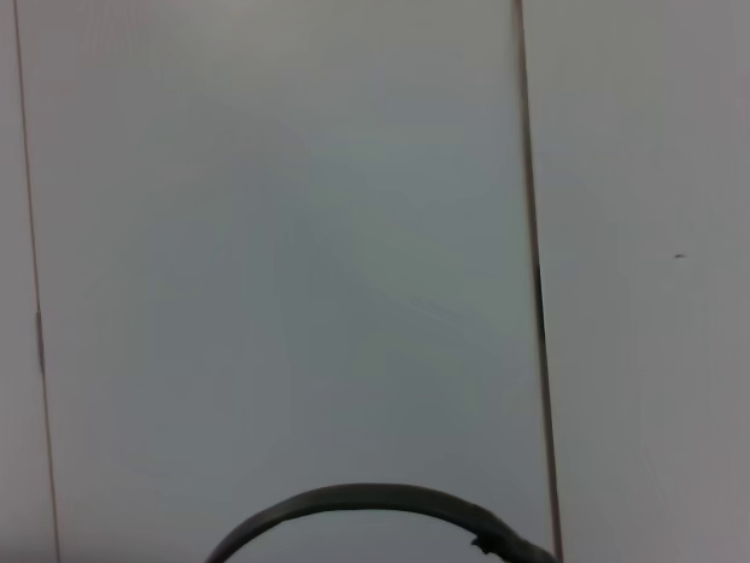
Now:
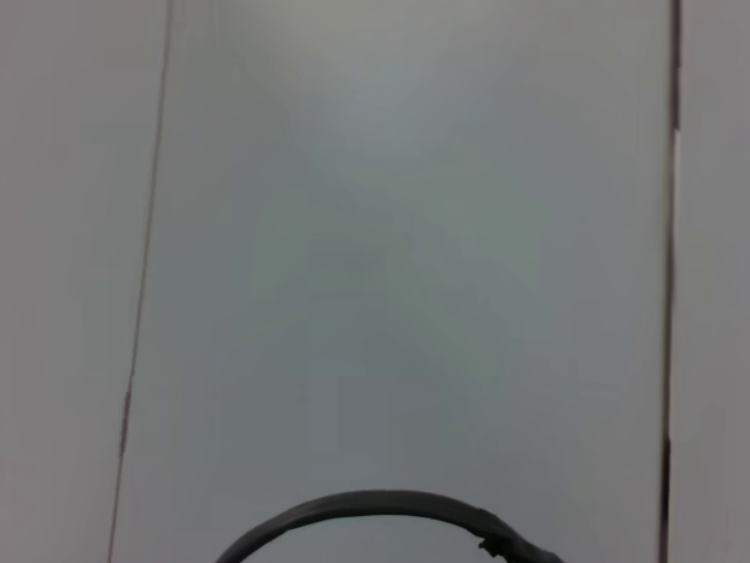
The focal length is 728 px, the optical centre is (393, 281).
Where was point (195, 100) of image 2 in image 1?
[51, 8]
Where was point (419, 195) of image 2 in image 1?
[290, 76]
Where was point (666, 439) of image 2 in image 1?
[538, 269]
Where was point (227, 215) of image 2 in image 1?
[104, 122]
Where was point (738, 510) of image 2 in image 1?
[604, 320]
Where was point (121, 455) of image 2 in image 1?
[43, 372]
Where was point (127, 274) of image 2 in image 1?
[13, 196]
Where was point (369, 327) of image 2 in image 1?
[262, 212]
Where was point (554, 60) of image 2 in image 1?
out of view
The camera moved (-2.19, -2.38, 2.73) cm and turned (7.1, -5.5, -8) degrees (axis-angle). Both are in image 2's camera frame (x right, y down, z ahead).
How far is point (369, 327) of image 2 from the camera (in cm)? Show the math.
Same point in image 1: (262, 212)
Lens distortion: small
With the camera's turn undone = (262, 212) rotated by (-7.1, 5.5, 8) degrees = (338, 290)
Disparity in y = 290 − 327 = -37 px
Pixels from centre = 290 − 281 = 9 px
Depth = (focal length × move down − pixels from centre × move ahead) ÷ disparity = (728 × (-2.38) − 9 × 2.73) ÷ (-37) = (-1732.64 − 24.57) ÷ (-37) = -1757.21 ÷ (-37) = 47.5 cm
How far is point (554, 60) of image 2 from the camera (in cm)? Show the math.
Same point in image 1: out of view, so can't triangulate
Estimated depth ≈ 45.1 cm
